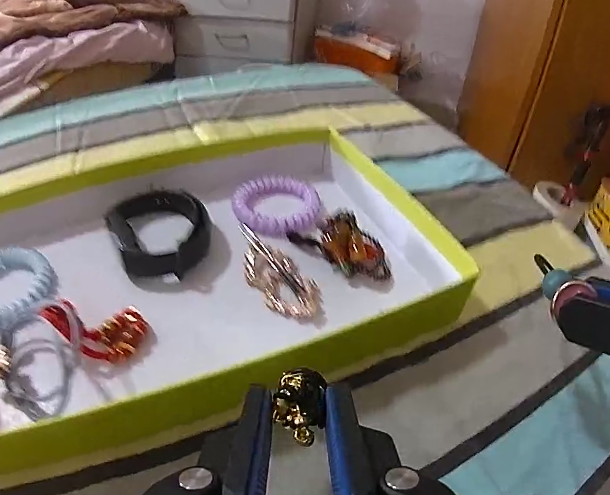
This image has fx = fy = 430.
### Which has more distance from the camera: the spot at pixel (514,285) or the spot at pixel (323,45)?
The spot at pixel (323,45) is further away.

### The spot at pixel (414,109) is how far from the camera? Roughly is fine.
Somewhere near 418 millimetres.

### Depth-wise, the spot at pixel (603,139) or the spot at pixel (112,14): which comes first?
Going with the spot at pixel (603,139).

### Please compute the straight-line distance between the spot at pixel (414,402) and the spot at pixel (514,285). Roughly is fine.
I'd say 110 millimetres.

